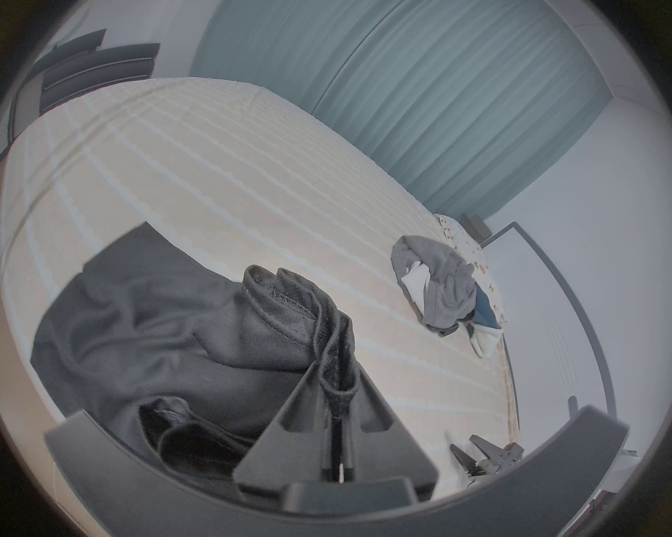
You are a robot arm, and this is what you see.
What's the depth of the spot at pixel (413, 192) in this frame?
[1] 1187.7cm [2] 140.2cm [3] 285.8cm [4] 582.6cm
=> [2]
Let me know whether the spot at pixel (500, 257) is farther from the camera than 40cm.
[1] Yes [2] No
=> [1]
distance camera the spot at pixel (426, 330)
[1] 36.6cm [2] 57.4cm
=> [1]
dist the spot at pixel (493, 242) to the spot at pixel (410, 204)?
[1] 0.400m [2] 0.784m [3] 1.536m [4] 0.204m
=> [2]
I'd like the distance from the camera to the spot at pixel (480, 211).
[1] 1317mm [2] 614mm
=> [1]
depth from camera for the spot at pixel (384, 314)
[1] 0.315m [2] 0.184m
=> [1]
